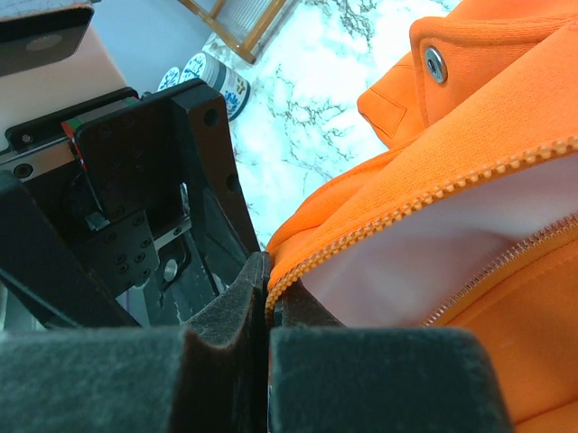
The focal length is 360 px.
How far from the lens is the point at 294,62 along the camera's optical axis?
0.42 m

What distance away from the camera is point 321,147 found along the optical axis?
0.35 meters

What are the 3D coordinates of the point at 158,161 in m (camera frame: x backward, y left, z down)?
(-0.158, 0.060, -0.026)

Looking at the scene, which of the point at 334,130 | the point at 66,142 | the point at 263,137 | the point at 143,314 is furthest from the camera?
the point at 143,314

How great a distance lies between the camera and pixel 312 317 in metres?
0.09

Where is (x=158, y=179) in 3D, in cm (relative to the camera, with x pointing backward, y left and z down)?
(-16.3, 6.2, -1.9)

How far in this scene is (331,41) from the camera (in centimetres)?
38.9

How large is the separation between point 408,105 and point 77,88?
0.21m

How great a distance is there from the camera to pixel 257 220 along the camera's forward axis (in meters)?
0.39

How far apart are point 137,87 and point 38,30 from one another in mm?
617

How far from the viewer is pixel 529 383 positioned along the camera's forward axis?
0.454 ft

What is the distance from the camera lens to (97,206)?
6.10 inches

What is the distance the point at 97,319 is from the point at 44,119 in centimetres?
7.6

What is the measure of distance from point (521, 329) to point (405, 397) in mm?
141

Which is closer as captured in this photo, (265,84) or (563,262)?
(563,262)

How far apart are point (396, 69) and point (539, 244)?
0.17 metres

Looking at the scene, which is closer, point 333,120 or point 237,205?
point 237,205

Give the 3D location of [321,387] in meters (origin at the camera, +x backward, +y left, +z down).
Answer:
(-0.035, -0.003, 0.017)

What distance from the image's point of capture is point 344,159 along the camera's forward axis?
329 millimetres

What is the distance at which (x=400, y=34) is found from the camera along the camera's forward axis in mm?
324

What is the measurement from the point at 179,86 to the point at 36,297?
96 mm

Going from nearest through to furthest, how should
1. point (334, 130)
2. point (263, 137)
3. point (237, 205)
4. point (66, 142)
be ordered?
point (66, 142) < point (237, 205) < point (334, 130) < point (263, 137)
